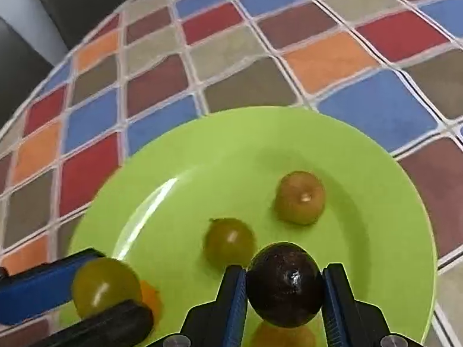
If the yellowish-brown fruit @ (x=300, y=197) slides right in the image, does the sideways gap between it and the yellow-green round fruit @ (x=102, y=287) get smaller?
no
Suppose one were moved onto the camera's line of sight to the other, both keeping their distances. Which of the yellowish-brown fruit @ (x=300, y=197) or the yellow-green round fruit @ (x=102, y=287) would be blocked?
the yellowish-brown fruit
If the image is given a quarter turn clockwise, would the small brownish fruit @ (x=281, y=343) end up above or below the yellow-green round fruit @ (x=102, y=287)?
below
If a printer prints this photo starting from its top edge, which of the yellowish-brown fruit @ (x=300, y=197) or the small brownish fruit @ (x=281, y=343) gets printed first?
the yellowish-brown fruit
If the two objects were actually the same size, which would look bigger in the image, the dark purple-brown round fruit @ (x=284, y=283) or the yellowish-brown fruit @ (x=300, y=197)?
the dark purple-brown round fruit
